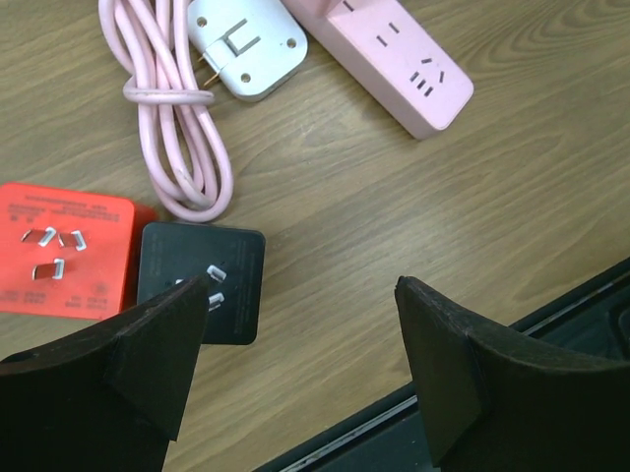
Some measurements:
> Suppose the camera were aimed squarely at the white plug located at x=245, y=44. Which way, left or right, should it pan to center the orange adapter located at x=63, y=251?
Left
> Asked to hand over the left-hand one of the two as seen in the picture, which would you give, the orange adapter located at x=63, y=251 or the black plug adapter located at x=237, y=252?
The orange adapter
